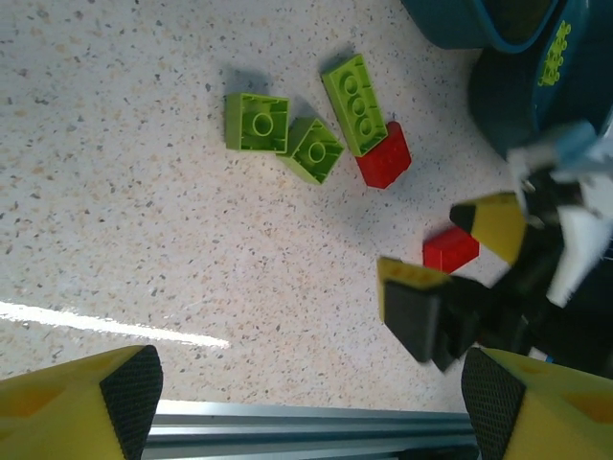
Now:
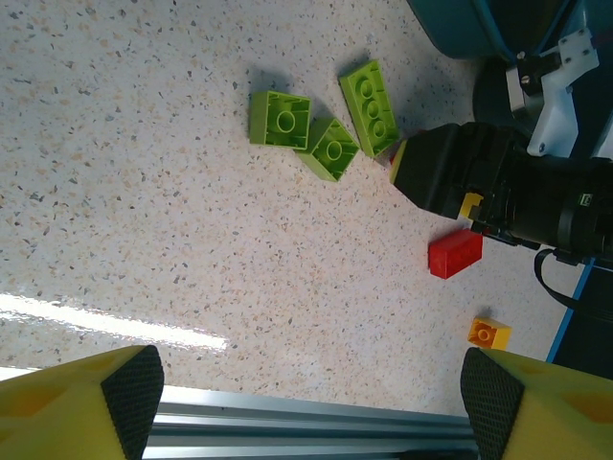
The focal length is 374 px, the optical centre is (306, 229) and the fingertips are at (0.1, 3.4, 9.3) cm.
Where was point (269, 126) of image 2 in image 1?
[245, 130]
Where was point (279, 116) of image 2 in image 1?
[255, 119]
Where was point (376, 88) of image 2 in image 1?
[362, 84]
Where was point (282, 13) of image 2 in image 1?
[256, 8]
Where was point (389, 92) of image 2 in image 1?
[376, 87]
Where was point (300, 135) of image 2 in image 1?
[279, 138]
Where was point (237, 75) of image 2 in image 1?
[209, 76]
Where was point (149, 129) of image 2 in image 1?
[116, 138]
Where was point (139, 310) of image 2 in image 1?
[115, 326]
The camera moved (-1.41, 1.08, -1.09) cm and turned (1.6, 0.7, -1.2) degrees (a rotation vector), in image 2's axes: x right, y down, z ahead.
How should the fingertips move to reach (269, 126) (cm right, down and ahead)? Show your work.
Same point in image 1: (245, 130)
Lens distortion: small
With the camera's turn undone = (245, 130) rotated by (-1.6, -0.7, 1.2) degrees = (243, 140)
Parallax in x = 243 - 269 = -26 px
Pixels from centre = 243 - 306 = -63 px
Depth = (focal length × move right - pixels from centre × move ahead) / parallax = (374 × (-1.41) - (-63) × (-1.09)) / (-26) = (-527.34 - 68.67) / (-26) = -596.01 / (-26) = 22.9 cm
Right of the camera = (x - centre x) × depth / focal length = (269 - 306) × 22.9 / 374 = -2.3 cm
Down from the camera = (y - centre y) × depth / focal length = (126 - 229) × 22.9 / 374 = -6.3 cm
Offset = (right, down, depth) - fingertips = (-2.3, -6.3, 22.9) - (0.1, 3.4, 9.3) = (-2.4, -9.7, 13.6) cm
If I closed now, would that point be between the fingertips? no
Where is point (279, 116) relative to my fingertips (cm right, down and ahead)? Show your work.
Same point in image 1: (255, 119)
Lens distortion: small
With the camera's turn undone = (255, 119) rotated by (-1.6, -0.7, 1.2) degrees = (253, 129)
Parallax in x = 253 - 279 = -26 px
Pixels from centre = 253 - 306 = -53 px
Depth = (focal length × move right - pixels from centre × move ahead) / parallax = (374 × (-1.41) - (-53) × (-1.09)) / (-26) = (-527.34 - 57.77) / (-26) = -585.11 / (-26) = 22.5 cm
Right of the camera = (x - centre x) × depth / focal length = (279 - 306) × 22.5 / 374 = -1.6 cm
Down from the camera = (y - centre y) × depth / focal length = (116 - 229) × 22.5 / 374 = -6.8 cm
Offset = (right, down, depth) - fingertips = (-1.6, -6.8, 22.5) - (0.1, 3.4, 9.3) = (-1.7, -10.2, 13.2) cm
If I closed now, would that point be between the fingertips? no
